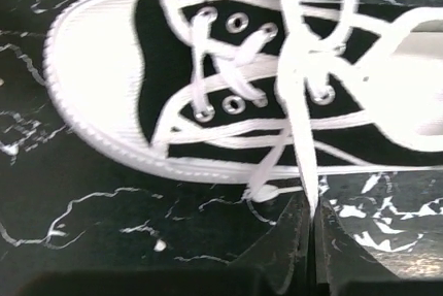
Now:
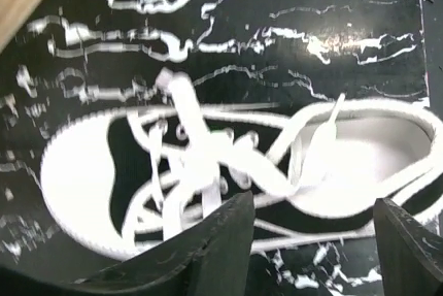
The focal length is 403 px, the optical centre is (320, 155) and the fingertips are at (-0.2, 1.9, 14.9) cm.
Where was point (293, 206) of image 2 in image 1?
[380, 133]
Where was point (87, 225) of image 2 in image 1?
[107, 128]
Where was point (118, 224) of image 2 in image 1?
[148, 131]
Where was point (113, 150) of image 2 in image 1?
[142, 37]
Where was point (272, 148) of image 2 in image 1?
[363, 57]
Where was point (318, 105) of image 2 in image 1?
[424, 10]
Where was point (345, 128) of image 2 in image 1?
[427, 42]
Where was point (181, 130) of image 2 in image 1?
[237, 21]
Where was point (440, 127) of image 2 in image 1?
out of view
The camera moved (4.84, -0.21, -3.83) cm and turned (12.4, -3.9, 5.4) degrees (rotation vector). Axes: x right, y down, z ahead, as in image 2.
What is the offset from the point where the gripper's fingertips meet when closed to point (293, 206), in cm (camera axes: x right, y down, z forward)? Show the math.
Same point in image 1: (380, 133)
Lens distortion: small
Corrected for the turn = (380, 133) rotated by (-12.4, 3.9, -5.4) degrees = (411, 214)
Parallax in x = 411 - 293 = 118 px
Pixels from centre = 411 - 320 = 91 px
Depth = (focal length · move right - pixels from centre · move ahead) / parallax = (403 · 4.84 - 91 · (-3.83)) / 118 = (1950.52 - (-348.53)) / 118 = 2299.05 / 118 = 19.5 cm
Right of the camera = (x - centre x) · depth / focal length = (293 - 320) · 19.5 / 403 = -1.3 cm
Down from the camera = (y - centre y) · depth / focal length = (206 - 155) · 19.5 / 403 = 2.5 cm
Offset = (right, down, depth) - fingertips = (-1.3, 2.5, 19.5) - (-0.2, 1.9, 14.9) = (-1.1, 0.6, 4.6) cm
Between the fingers? no
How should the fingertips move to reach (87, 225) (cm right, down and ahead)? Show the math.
Same point in image 1: (107, 128)
Lens distortion: small
Corrected for the turn = (107, 128) rotated by (-12.4, 3.9, -5.4) degrees = (141, 234)
Parallax in x = 141 - 87 = 54 px
Pixels from centre = 141 - 320 = -179 px
Depth = (focal length · move right - pixels from centre · move ahead) / parallax = (403 · 4.84 - (-179) · (-3.83)) / 54 = (1950.52 - 685.57) / 54 = 1264.95 / 54 = 23.4 cm
Right of the camera ≈ -13.8 cm
Down from the camera ≈ 4.1 cm
Offset = (right, down, depth) - fingertips = (-13.8, 4.1, 23.4) - (-0.2, 1.9, 14.9) = (-13.6, 2.2, 8.5) cm
Between the fingers? no
